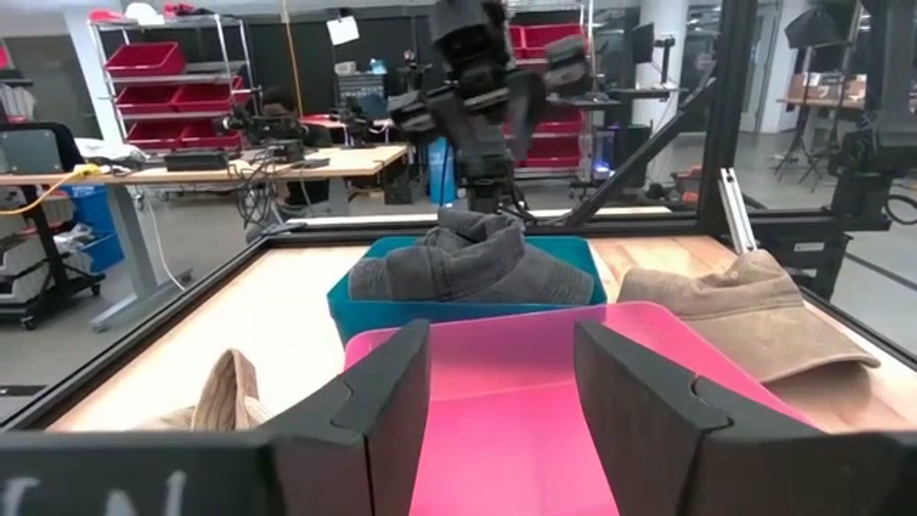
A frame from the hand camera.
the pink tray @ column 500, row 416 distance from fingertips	0.28 meters
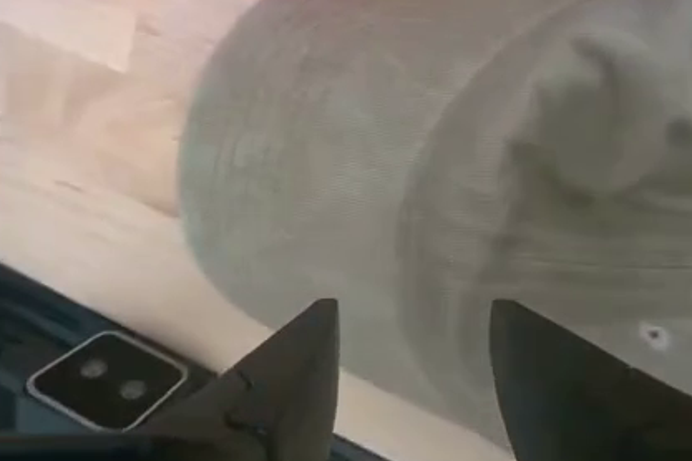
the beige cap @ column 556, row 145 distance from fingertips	0.05 meters
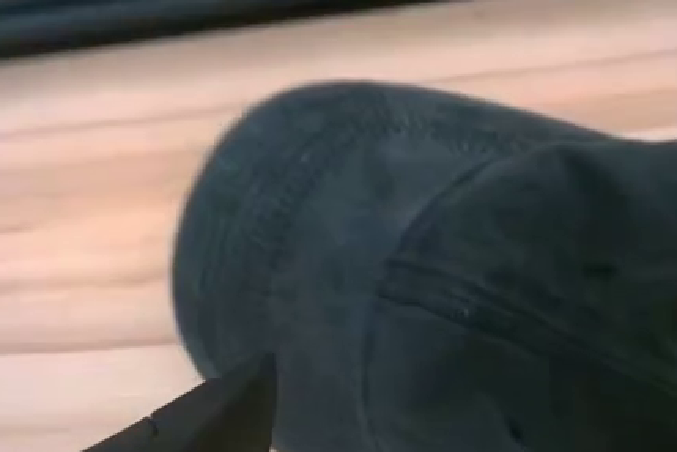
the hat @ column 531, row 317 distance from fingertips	0.06 meters
